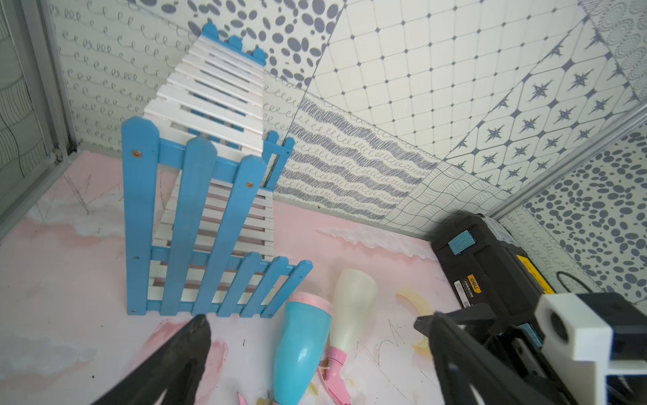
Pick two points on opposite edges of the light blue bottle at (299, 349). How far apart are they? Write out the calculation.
Actual size: about 6.7 cm
Edge pixels: (278, 346), (322, 354)
Size in pixels = sqrt((322 - 278)^2 + (354 - 346)^2) = 45 px
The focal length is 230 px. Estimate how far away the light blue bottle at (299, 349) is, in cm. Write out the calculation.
Depth = focal length * actual size / size in pixels = 230 * 6.7 / 45 = 34.2 cm
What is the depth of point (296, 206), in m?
0.613
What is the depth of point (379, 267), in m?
0.623
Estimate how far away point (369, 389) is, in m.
0.407
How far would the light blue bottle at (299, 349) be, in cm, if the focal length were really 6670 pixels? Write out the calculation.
Depth = focal length * actual size / size in pixels = 6670 * 6.7 / 45 = 993.1 cm
